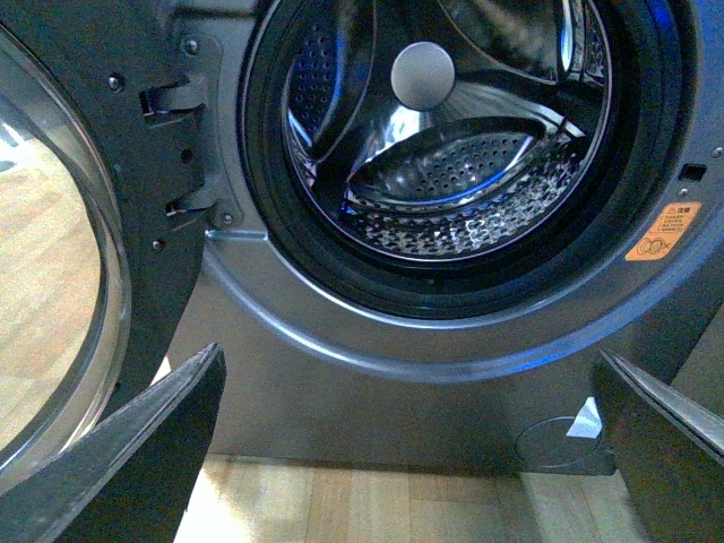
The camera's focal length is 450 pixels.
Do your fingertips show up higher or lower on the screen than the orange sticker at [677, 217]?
lower
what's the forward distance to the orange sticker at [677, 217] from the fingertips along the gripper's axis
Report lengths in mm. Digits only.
310
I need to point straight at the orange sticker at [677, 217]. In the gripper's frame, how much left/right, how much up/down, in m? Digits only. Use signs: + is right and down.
[0.284, 0.093]
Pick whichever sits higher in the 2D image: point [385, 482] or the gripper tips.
the gripper tips
